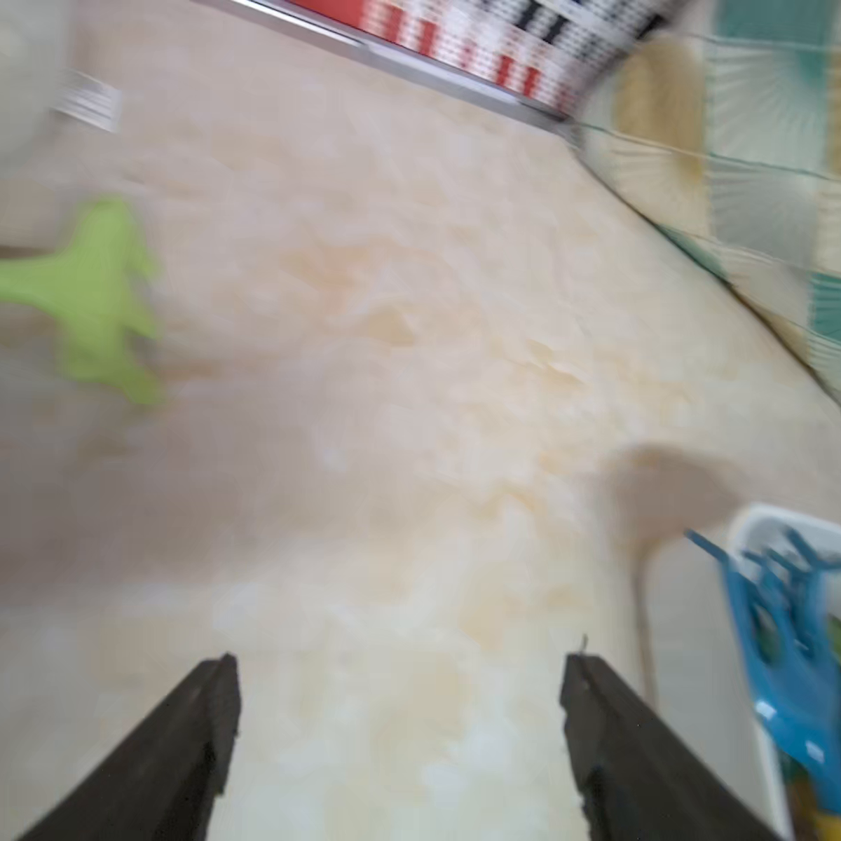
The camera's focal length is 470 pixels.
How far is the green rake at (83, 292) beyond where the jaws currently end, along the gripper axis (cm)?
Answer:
approx. 11.0 centimetres
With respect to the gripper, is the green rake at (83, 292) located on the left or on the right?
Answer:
left
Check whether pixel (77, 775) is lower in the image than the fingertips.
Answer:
yes
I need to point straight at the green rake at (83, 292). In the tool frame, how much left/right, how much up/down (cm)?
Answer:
left by 11.5 centimetres / up by 4.8 centimetres
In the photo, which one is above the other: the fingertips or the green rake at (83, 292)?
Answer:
the green rake at (83, 292)
